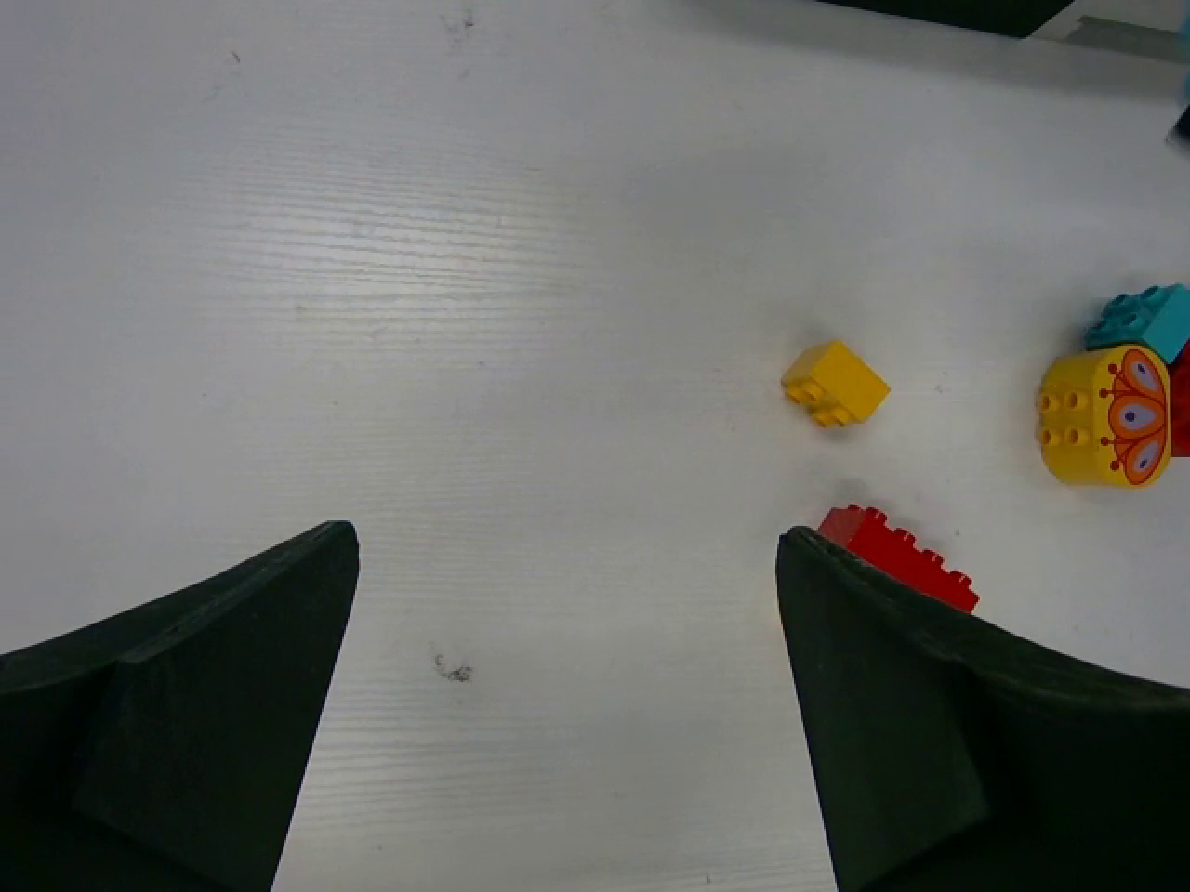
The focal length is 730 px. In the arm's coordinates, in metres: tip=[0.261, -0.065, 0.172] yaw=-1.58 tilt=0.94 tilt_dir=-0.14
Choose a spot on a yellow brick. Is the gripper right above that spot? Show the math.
Yellow brick: pixel (828, 380)
Going straight down, the gripper lands at: (513, 515)
Gap right in the picture ≈ 0.124 m
Gap up in the picture ≈ 0.055 m
Picture right, in the arm's axes = (cos(yaw), sin(yaw)) = (cos(-1.58), sin(-1.58)) = (-0.009, -1.000)
Picture up, in the arm's axes = (-sin(yaw), cos(yaw)) = (1.000, -0.009)
Move = gap right · picture right + gap up · picture up = 0.124 · (-0.009, -1.000) + 0.055 · (1.000, -0.009) = (0.054, -0.124) m
New position = tip + move = (0.261, -0.065) + (0.054, -0.124) = (0.315, -0.189) m
Length of the move = √(0.054² + (-0.124)²) = 0.135 m
Lined up (within 0.02 m)? 0.135 ≥ 0.02, so no
